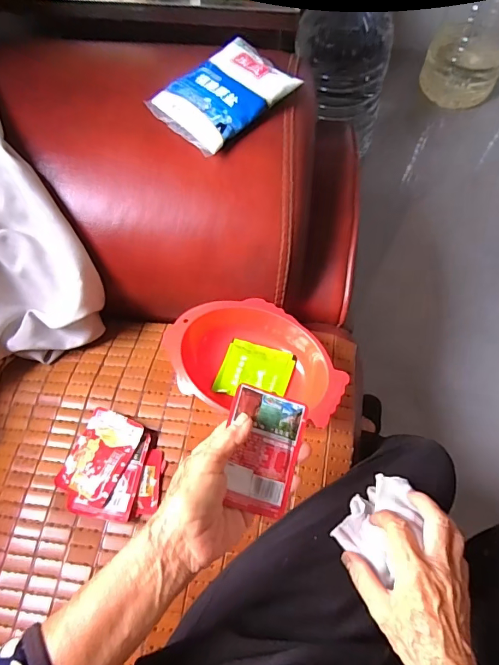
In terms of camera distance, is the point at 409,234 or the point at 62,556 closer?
the point at 62,556

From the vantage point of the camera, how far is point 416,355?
1.064m

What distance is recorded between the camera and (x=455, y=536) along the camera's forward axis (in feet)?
1.266

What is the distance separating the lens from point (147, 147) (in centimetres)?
52.8

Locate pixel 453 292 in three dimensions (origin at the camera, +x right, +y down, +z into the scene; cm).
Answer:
(50.3, -9.8, 106.7)

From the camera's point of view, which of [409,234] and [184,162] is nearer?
[184,162]

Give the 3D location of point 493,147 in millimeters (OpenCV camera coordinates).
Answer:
(890, -675, 1576)

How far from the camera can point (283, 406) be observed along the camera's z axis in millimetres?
385

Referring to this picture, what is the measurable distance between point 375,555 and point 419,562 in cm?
5.6

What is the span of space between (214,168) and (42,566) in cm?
48.8

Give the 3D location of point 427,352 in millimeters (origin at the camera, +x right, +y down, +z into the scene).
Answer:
(435, 50, 1054)

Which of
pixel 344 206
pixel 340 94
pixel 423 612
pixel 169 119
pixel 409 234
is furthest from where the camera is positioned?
pixel 409 234

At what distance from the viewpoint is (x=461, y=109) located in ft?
4.544

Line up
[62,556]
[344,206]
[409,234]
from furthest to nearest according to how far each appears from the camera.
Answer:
[409,234]
[344,206]
[62,556]

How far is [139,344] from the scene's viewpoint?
1.964ft

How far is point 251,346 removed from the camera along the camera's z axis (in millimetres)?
563

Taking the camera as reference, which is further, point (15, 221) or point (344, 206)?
point (344, 206)

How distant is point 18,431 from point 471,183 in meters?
1.689

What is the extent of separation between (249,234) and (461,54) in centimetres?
124.9

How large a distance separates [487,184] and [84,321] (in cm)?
158.6

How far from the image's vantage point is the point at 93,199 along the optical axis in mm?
528

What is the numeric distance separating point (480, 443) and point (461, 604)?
695mm

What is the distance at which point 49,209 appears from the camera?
0.507 meters
